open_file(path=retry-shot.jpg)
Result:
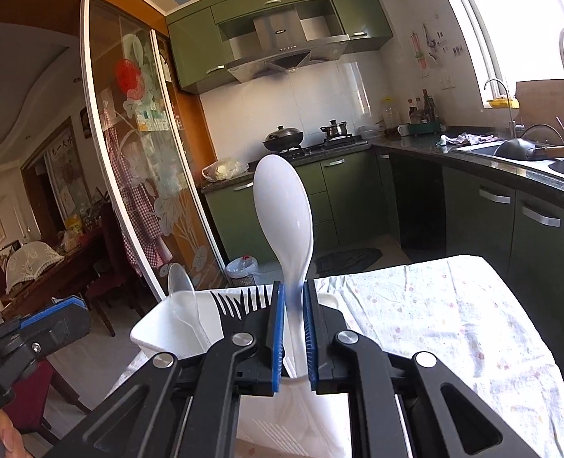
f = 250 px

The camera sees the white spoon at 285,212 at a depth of 0.12 m.
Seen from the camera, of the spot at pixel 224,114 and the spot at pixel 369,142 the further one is the spot at pixel 224,114.
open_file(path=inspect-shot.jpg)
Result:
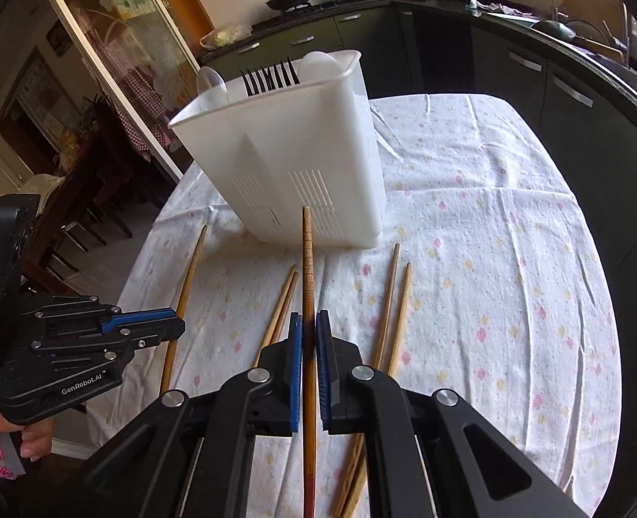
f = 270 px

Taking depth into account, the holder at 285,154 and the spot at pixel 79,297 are 0.19 m apart.
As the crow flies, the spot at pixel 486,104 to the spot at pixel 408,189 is 0.25 m.
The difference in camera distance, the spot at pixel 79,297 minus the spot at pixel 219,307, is -0.11 m.
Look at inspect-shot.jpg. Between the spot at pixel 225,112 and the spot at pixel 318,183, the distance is 0.08 m.
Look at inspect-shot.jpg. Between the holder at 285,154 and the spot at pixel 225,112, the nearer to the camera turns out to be the spot at pixel 225,112.
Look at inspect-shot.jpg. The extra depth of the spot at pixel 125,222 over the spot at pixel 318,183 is 1.77 m.
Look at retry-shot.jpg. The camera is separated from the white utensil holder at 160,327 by 0.16 m.
